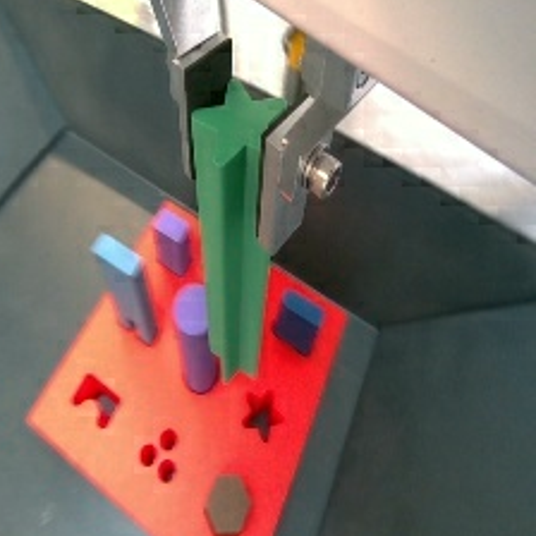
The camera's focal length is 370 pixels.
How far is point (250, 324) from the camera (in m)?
0.20
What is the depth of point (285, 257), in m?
0.46
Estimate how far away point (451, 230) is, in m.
0.34
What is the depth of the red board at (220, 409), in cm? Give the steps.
Actual size ~ 23.0 cm
Opposite edges: (87, 325), (299, 460)
Size in the image = sqrt((299 - 87)**2 + (460 - 325)**2) = 251 px
Distance = focal length * actual size / size in the image = 370 * 23.0 / 251 = 33.9 cm
